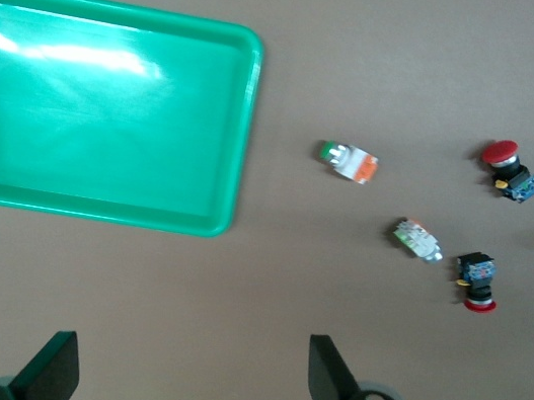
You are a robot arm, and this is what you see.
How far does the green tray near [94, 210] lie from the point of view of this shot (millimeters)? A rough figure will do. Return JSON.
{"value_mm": 496}
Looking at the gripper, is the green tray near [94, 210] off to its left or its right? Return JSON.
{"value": "left"}
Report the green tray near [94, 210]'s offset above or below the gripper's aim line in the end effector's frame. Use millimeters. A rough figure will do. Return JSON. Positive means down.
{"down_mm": -31}
